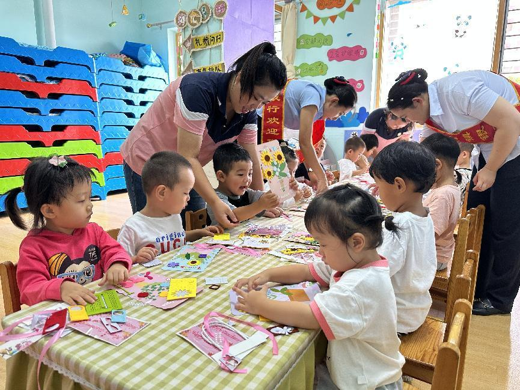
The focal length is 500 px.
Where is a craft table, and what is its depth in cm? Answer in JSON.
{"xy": [168, 348], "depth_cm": 115.0}
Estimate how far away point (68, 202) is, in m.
1.52
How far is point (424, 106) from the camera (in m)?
2.21
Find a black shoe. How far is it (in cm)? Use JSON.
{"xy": [486, 308], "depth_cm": 250.0}
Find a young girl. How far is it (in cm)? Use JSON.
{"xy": [345, 294], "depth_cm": 122.1}
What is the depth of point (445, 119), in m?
2.21
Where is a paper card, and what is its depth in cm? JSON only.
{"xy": [151, 290], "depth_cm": 138.0}
